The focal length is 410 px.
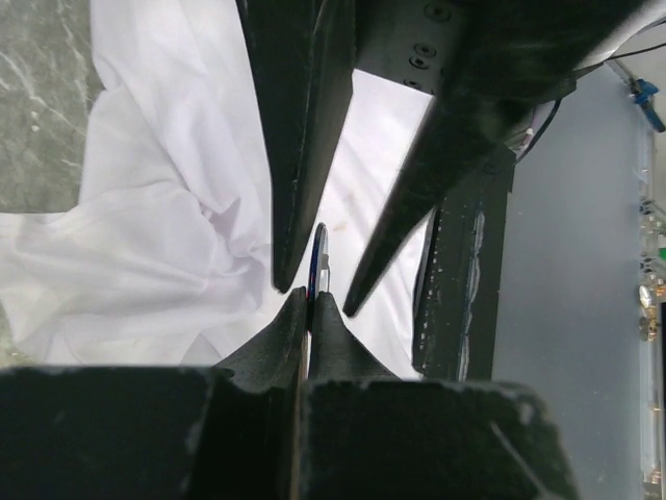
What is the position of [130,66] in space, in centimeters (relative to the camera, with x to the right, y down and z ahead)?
(-16.0, -14.8, 32.1)

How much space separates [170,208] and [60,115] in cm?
11.1

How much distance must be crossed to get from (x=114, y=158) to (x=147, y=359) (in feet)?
0.521

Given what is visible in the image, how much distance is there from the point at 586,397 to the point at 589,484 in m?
0.118

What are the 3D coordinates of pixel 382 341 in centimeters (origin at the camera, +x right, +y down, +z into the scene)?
(5.3, 9.1, 42.2)

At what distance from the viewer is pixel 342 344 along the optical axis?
94 mm

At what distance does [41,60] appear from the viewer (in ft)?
1.007

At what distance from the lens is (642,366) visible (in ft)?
2.258

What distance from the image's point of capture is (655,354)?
0.717 meters

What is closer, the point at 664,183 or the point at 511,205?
the point at 511,205

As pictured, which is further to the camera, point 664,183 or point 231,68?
point 664,183

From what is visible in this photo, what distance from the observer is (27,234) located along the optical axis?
262mm

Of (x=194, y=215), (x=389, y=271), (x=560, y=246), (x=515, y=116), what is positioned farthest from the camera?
(x=560, y=246)

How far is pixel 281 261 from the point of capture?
0.121 metres

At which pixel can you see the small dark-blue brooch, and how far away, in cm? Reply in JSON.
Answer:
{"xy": [319, 255], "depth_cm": 15.0}

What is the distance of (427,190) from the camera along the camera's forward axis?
9.7 cm

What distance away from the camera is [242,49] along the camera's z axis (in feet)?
1.281

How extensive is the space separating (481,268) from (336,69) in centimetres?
46.7
